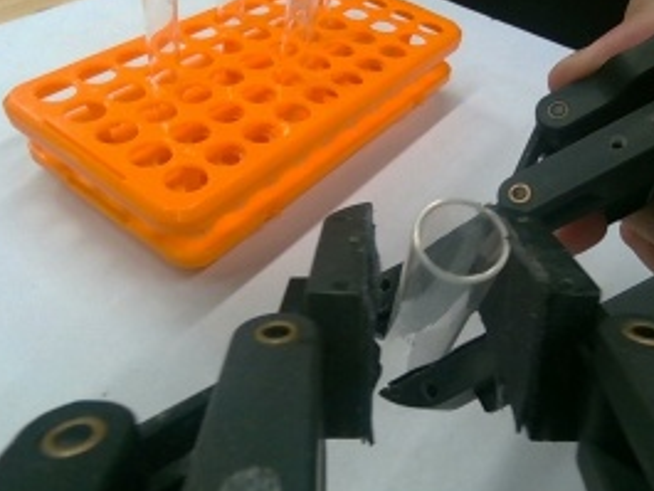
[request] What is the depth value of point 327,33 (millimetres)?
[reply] 324 mm
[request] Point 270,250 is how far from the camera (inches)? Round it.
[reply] 11 in
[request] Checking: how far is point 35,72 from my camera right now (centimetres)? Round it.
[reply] 36 cm
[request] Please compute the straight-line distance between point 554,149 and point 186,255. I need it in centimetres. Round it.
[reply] 17 cm
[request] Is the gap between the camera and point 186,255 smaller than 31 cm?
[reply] yes
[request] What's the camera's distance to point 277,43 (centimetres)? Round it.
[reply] 31 cm
